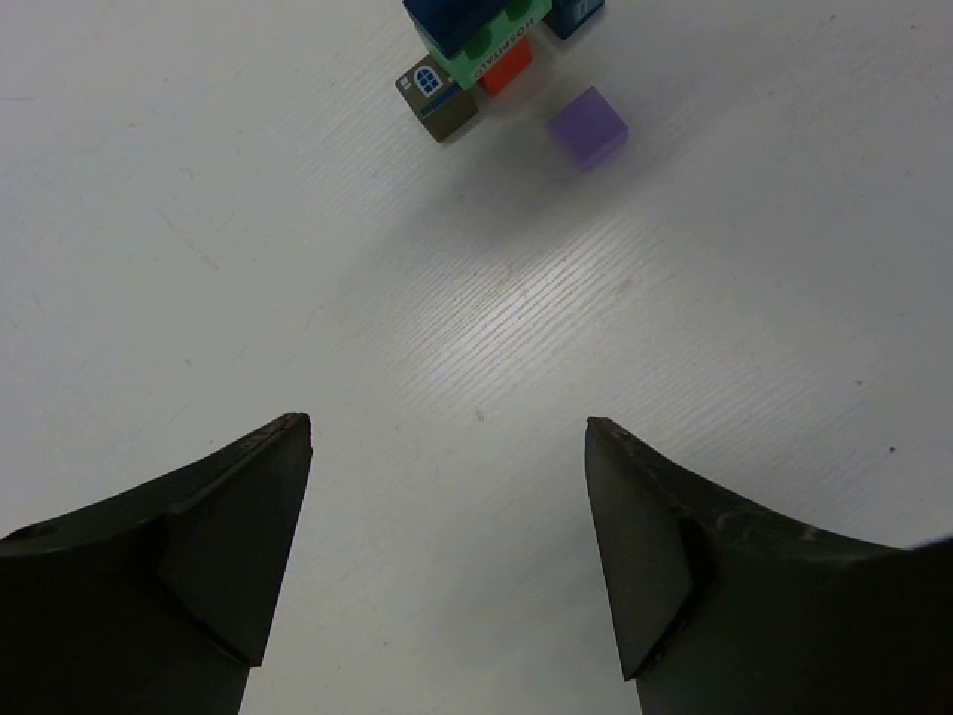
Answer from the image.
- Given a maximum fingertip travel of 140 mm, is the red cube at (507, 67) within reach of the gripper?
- No.
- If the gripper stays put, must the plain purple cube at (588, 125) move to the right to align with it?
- No.
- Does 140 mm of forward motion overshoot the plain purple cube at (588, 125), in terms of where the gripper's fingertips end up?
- No.
